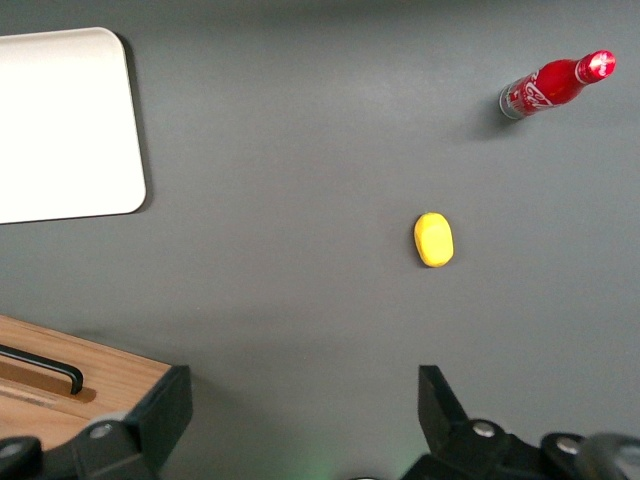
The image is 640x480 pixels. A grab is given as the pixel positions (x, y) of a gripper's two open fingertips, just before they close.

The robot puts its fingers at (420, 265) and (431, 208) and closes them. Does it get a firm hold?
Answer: Yes

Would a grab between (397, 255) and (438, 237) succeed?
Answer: No

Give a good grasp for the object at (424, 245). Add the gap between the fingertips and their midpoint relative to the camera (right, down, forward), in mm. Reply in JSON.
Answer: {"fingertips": [[407, 244], [453, 232]], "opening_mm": 71, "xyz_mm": [160, -3, 580]}

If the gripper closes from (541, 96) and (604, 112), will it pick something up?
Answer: No

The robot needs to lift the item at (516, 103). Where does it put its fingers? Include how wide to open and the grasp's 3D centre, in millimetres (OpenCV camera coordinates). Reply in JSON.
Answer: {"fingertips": [[567, 108], [584, 33]], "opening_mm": 75, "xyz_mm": [266, -179, 403]}

